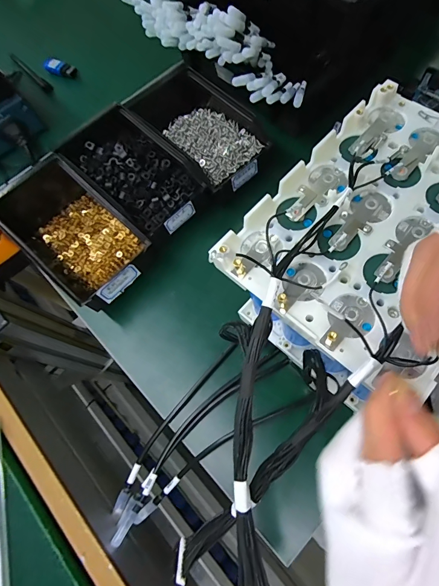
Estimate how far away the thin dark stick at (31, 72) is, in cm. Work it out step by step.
Edges: (9, 55), (52, 92)
Real size ≈ 9.6 cm
Size in pixels = sqrt((52 - 9)^2 + (92 - 55)^2) = 57 px
Focal length ≈ 340 px
Distance = focal length * real size / size in pixels = 340 * 9.6 / 57 = 57.3 cm
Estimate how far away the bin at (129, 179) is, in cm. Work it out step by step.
Edges: (87, 126), (176, 212)
Real size ≈ 15.7 cm
Size in pixels = sqrt((176 - 87)^2 + (212 - 126)^2) = 124 px
Distance = focal length * real size / size in pixels = 340 * 15.7 / 124 = 43.0 cm
